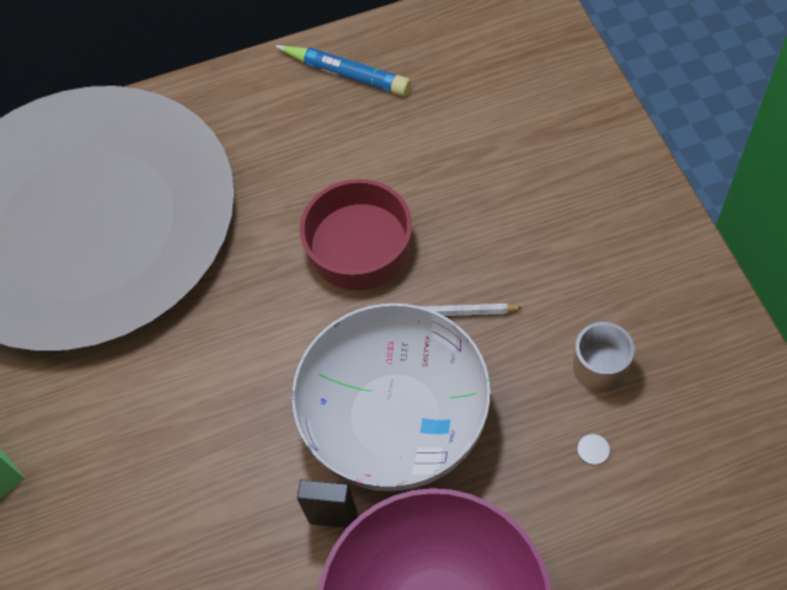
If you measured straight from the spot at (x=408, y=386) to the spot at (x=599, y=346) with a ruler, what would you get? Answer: Approximately 0.135m
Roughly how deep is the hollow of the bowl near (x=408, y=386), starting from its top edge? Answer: Approximately 0.042m
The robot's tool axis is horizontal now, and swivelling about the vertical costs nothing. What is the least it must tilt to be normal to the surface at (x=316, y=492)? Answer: Approximately 89°
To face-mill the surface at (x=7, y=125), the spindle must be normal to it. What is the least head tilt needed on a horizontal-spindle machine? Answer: Approximately 68°
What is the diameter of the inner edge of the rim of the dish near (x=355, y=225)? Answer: Approximately 0.075m
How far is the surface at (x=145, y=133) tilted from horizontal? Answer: Approximately 22°
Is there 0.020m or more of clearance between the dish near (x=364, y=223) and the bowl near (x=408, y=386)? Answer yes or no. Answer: Yes
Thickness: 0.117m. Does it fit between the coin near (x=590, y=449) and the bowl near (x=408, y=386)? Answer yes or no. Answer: No
